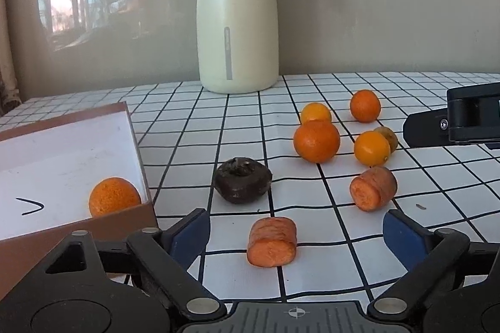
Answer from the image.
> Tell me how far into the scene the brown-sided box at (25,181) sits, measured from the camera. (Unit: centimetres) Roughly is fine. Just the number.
23
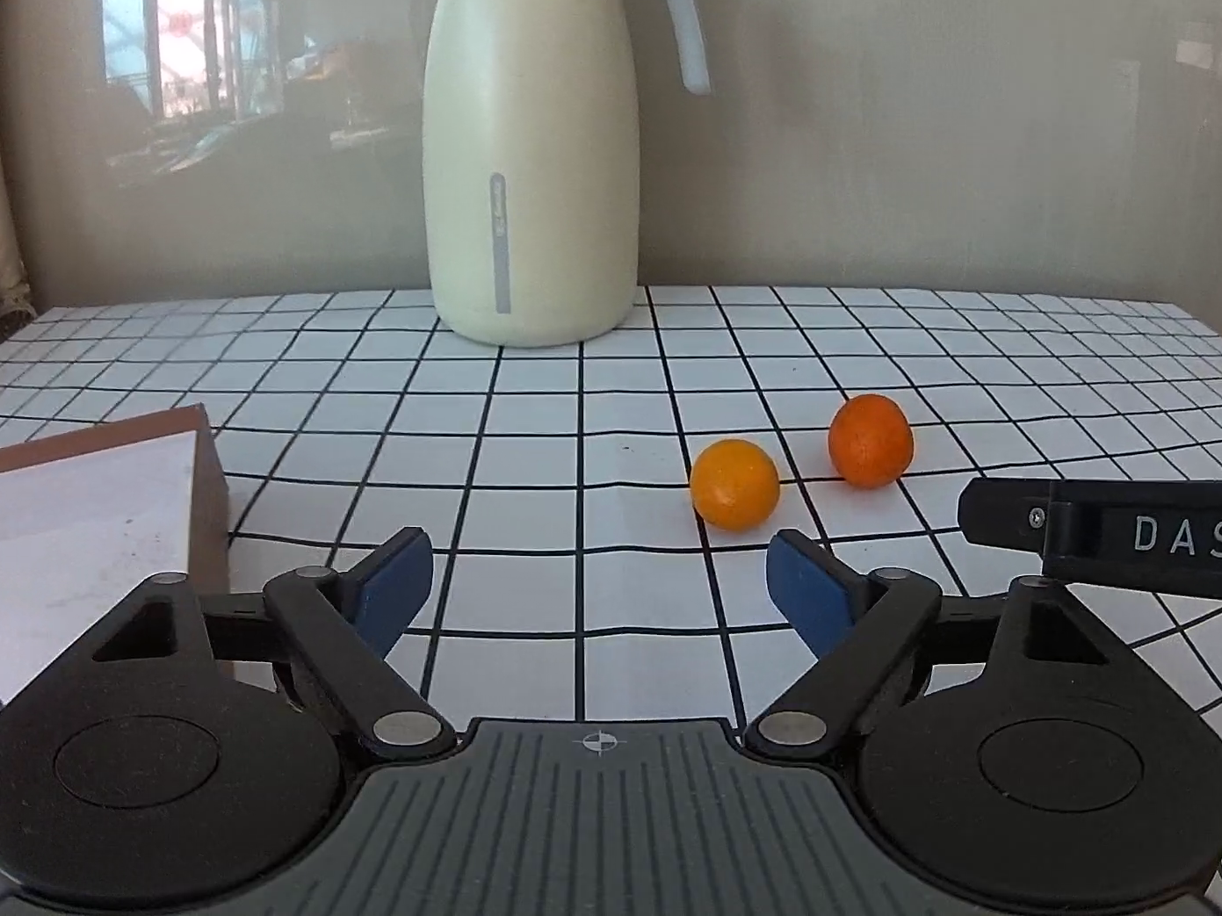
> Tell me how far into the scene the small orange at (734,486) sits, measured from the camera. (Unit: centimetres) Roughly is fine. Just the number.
23
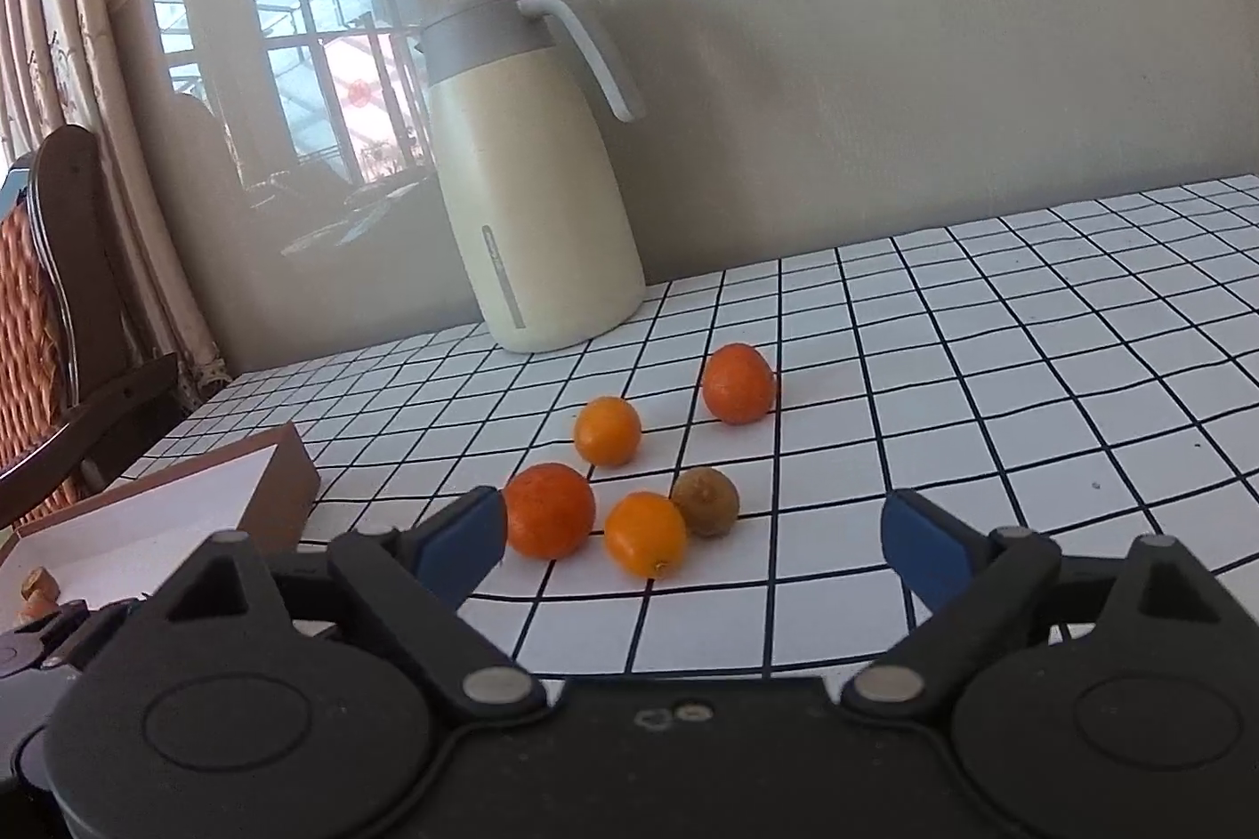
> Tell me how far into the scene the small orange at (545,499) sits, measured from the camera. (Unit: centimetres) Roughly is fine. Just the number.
25
